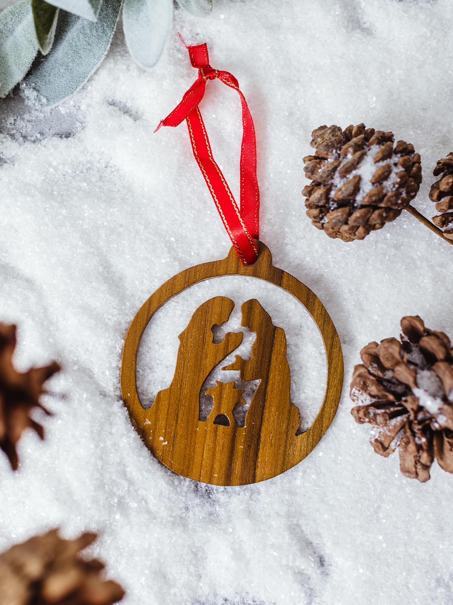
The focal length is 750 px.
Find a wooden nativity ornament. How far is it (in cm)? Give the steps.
Pixel: (202, 352)
Edges: (202, 44), (232, 483)
Size in the image = sqrt((232 - 202)^2 + (483 - 44)^2) = 440 px
Real size: about 16.3 cm
Depth = focal length * real size / size in the image = 750 * 16.3 / 440 = 27.8 cm
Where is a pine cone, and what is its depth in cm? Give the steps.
Pixel: (359, 180)
Edges: (307, 213), (412, 146)
Size in the image = sqrt((412 - 307)^2 + (213 - 146)^2) = 125 px
Real size: about 4.2 cm
Depth = focal length * real size / size in the image = 750 * 4.2 / 125 = 25.2 cm
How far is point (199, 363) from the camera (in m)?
0.278
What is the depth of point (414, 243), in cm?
28.5
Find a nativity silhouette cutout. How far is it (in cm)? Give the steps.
Pixel: (222, 427)
Edges: (213, 481), (245, 302)
Size in the image = sqrt((245 - 213)^2 + (481 - 302)^2) = 182 px
Real size: about 6.7 cm
Depth = focal length * real size / size in the image = 750 * 6.7 / 182 = 27.6 cm
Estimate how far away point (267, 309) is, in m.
0.286
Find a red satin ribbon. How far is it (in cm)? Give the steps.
Pixel: (209, 167)
Edges: (189, 47), (252, 263)
Size in the image = sqrt((252 - 189)^2 + (263 - 47)^2) = 225 px
Real size: about 8.4 cm
Depth = focal length * real size / size in the image = 750 * 8.4 / 225 = 28.0 cm
